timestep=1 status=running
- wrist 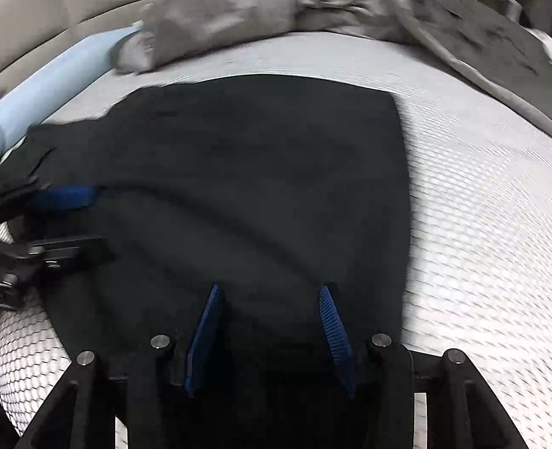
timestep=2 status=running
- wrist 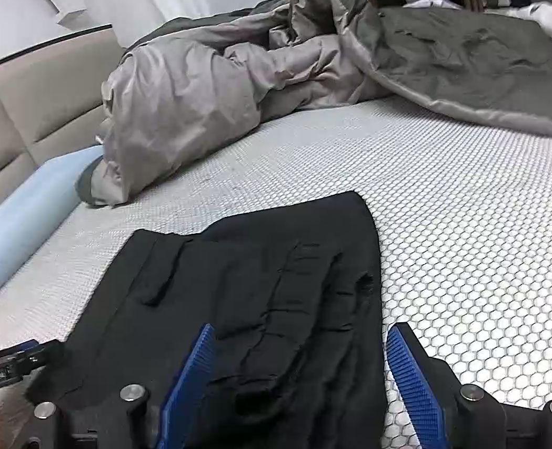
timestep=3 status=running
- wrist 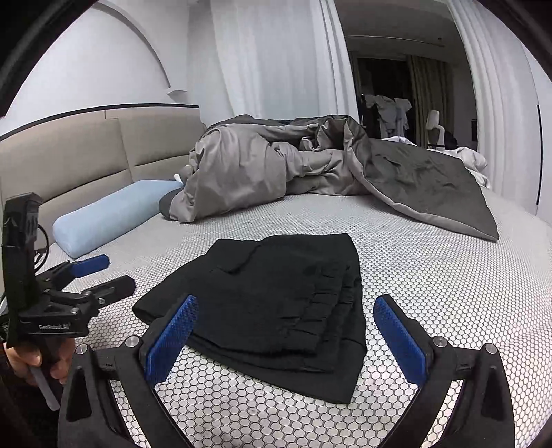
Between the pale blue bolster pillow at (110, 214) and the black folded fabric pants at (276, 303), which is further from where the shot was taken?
the pale blue bolster pillow
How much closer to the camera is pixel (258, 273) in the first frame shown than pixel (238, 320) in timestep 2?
9.7 cm
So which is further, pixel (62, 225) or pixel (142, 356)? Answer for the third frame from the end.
pixel (62, 225)
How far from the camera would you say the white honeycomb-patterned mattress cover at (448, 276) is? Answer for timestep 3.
28.4 cm
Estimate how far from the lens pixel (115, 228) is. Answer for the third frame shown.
63.5 cm
